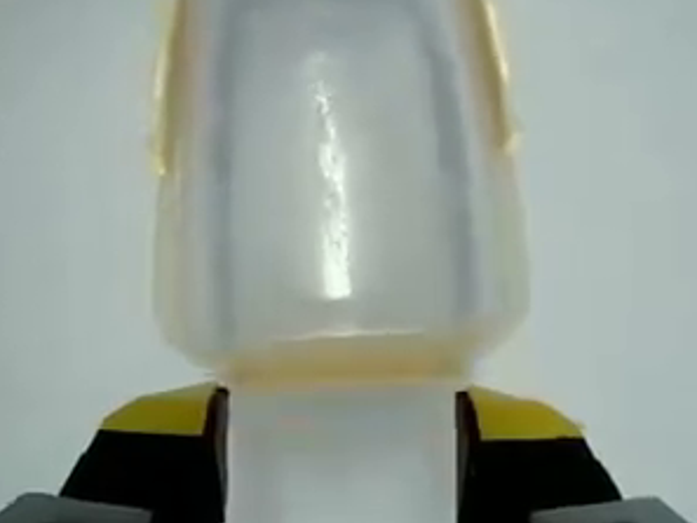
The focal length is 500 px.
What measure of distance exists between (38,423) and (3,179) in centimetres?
12.5

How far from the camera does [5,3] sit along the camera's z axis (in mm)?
226

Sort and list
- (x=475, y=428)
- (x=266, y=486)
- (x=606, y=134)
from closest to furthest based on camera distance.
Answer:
1. (x=475, y=428)
2. (x=266, y=486)
3. (x=606, y=134)

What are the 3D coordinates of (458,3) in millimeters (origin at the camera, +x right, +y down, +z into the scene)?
(58, -131, 227)

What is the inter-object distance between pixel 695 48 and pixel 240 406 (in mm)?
316

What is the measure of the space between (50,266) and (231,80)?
12.5 cm

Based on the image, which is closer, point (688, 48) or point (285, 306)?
point (285, 306)

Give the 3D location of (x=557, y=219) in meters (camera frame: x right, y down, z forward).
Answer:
(0.095, -0.017, 0.213)

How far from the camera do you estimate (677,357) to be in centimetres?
20.4

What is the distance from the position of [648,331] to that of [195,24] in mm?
271

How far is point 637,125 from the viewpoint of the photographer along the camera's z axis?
219 millimetres

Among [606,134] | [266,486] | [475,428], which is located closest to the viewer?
[475,428]

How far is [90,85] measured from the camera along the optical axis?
21.8 centimetres

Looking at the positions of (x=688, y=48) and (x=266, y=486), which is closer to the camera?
(x=266, y=486)

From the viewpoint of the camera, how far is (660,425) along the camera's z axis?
7.87 inches

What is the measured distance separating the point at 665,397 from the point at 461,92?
18.1 cm

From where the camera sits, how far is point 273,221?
211mm

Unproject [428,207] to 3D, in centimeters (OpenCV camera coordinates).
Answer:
(3.5, -2.3, 21.3)

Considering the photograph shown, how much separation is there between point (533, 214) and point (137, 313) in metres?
0.181

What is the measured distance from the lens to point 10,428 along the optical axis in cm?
19.5

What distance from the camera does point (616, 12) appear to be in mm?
228

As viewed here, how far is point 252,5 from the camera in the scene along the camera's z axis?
0.225 meters

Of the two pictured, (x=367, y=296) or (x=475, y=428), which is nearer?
(x=475, y=428)
